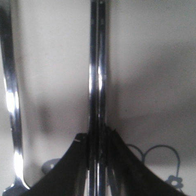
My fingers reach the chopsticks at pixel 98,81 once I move zero centimetres to the left, four centimetres up and one centimetre forward.
